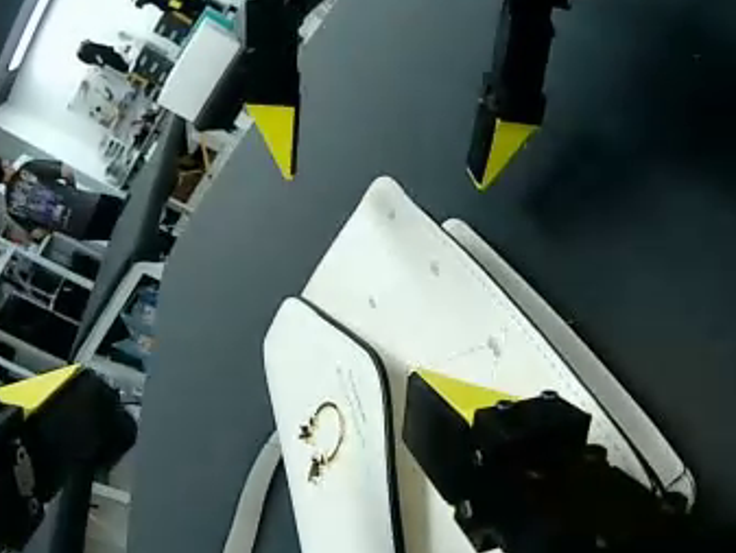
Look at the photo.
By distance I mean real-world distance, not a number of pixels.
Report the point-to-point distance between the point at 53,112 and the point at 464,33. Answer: A straight line from the point at 53,112 to the point at 464,33 would be 567 cm long.
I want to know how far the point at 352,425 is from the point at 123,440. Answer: Straight-line distance, the point at 352,425 to the point at 123,440: 115 cm.
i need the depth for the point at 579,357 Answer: Judging by eye, the point at 579,357 is 17 cm from the camera.
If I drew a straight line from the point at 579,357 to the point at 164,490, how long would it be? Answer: Measured point to point, the point at 579,357 and the point at 164,490 are 41 cm apart.
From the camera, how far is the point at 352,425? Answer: In camera coordinates, the point at 352,425 has a depth of 16 cm.
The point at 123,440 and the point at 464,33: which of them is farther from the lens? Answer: For the point at 123,440 versus the point at 464,33, the deeper object is the point at 123,440.
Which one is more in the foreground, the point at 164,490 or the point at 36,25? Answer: Comparing how far the point at 164,490 and the point at 36,25 are from the camera, the nearer is the point at 164,490.
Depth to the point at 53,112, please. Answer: The picture puts the point at 53,112 at a depth of 425 cm.
